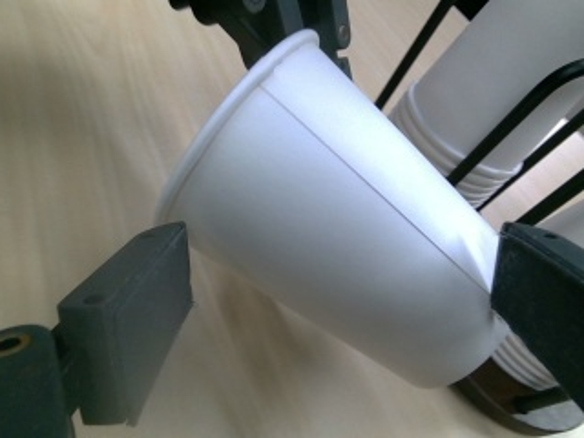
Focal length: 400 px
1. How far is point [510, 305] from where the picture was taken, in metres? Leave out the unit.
0.09
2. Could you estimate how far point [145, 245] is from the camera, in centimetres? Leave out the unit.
8
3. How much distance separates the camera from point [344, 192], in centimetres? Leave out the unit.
9
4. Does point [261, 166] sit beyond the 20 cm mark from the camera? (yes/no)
No.
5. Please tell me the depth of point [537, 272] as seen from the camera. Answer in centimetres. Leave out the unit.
8
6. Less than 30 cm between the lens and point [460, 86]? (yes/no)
Yes.
